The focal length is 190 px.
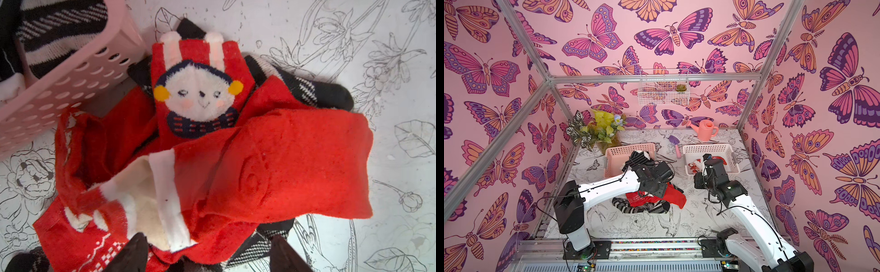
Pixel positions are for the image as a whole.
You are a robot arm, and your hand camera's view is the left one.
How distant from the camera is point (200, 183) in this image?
0.127 m

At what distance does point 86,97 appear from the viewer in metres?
0.153

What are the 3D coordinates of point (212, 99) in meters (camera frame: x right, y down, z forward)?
(-0.005, -0.026, 0.149)

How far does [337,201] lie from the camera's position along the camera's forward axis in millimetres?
151

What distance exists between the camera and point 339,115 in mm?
155

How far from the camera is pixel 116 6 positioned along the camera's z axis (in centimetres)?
9.2

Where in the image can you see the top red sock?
(199,94)

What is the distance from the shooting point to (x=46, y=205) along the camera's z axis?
0.192 meters

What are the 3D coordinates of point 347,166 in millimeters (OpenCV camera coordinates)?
(99, 22, 151)

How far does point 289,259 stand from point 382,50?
19.9 centimetres

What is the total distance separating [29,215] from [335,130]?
308 mm

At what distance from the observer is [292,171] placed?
0.460 ft

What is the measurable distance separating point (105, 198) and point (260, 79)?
14.2 cm

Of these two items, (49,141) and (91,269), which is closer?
(91,269)

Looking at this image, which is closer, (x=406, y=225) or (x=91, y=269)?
(x=91, y=269)

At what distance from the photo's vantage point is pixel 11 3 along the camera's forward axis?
0.149 metres

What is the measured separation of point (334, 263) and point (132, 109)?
0.247 metres

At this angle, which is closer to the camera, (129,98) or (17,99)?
(17,99)
